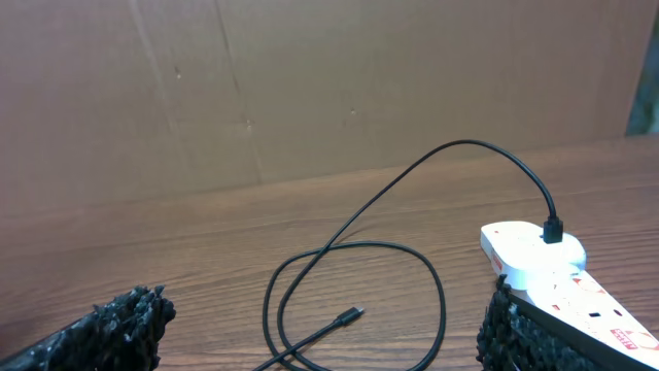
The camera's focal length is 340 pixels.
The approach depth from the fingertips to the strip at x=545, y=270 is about 15.0 cm.
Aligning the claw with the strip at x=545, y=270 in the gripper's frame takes 18.1 cm right and 10.8 cm down.
